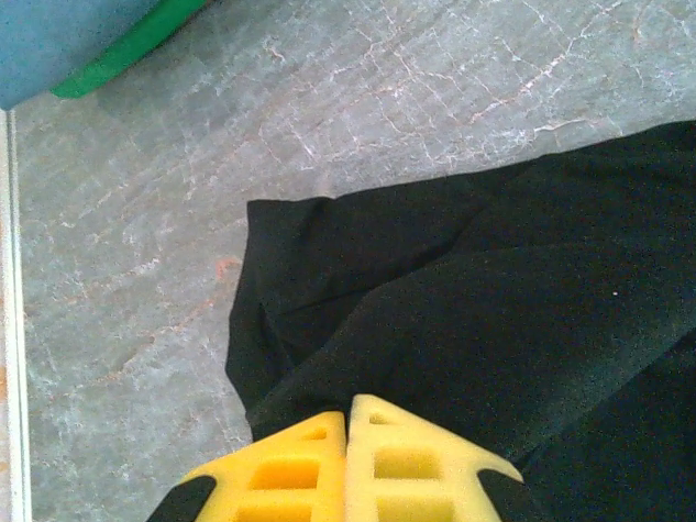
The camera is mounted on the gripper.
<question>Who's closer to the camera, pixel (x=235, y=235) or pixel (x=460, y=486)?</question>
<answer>Pixel (x=460, y=486).</answer>
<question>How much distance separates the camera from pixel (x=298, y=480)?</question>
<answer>7.3 centimeters.</answer>
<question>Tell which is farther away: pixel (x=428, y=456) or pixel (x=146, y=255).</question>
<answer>Pixel (x=146, y=255).</answer>
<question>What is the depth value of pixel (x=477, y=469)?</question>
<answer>6.5 centimeters.</answer>
